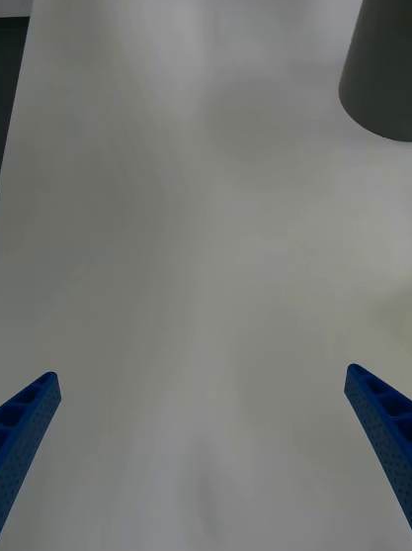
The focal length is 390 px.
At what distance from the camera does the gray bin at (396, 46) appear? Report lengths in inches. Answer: 15.8
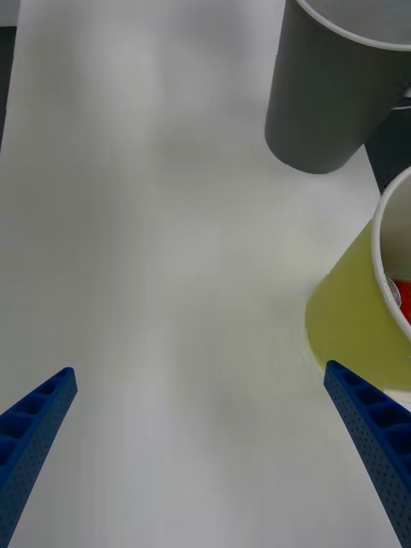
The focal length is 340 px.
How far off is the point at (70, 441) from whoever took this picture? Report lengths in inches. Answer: 15.2
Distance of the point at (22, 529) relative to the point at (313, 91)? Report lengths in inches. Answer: 23.5
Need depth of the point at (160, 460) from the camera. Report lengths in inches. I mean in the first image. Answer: 12.7
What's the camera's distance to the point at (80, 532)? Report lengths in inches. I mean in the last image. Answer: 14.1
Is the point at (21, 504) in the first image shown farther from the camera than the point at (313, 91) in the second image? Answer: no
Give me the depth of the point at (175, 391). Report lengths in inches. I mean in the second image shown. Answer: 16.5
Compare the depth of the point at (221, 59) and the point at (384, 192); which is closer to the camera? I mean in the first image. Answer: point at (384, 192)
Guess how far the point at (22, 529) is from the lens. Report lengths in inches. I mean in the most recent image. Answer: 13.8
